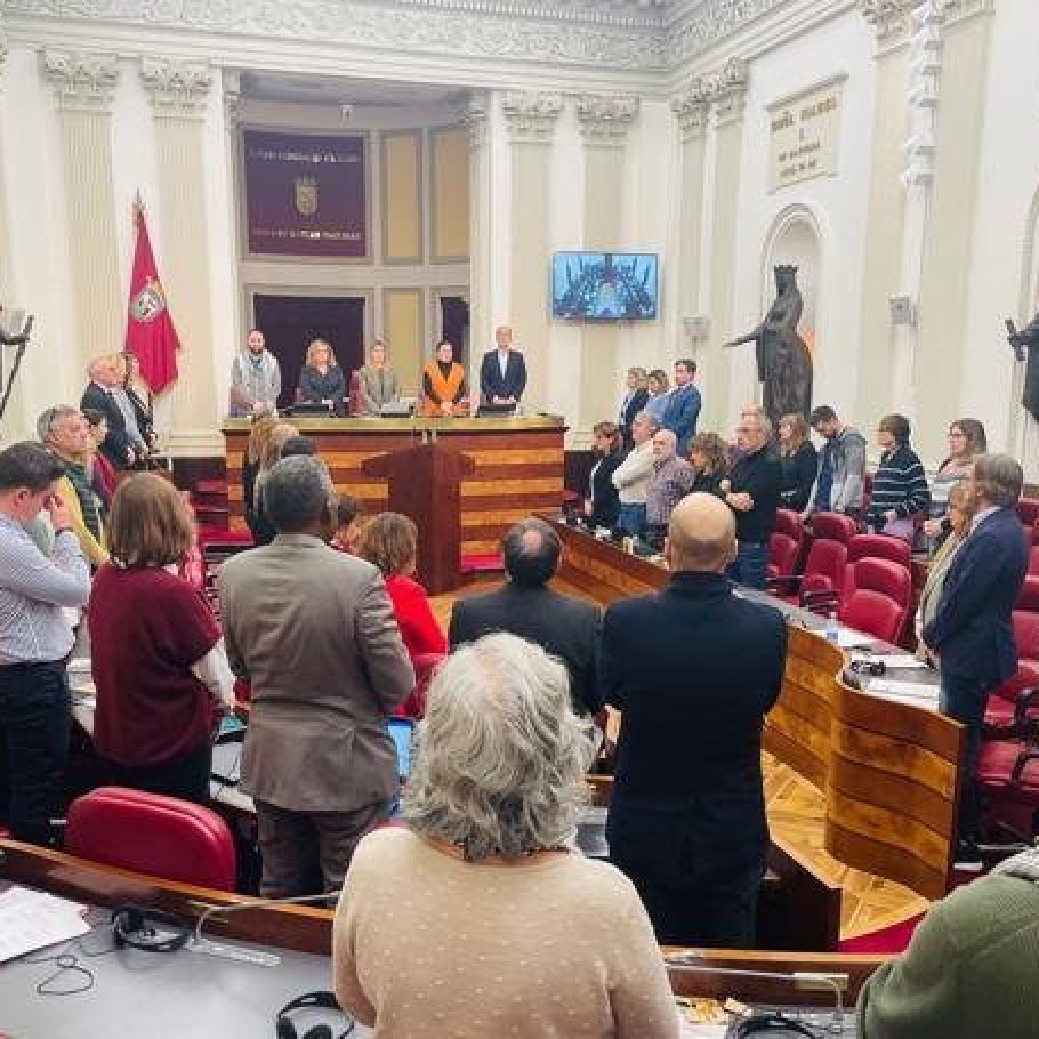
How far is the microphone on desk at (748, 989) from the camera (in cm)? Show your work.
Opposite edges: (672, 988), (852, 988)
True size ≈ 29.7 cm
Apparent size = 852 − 672 = 180 px
Focal length ≈ 1030 px
Distance = focal length × true size / apparent size = 1030 × 29.7 / 180 = 169.9 cm
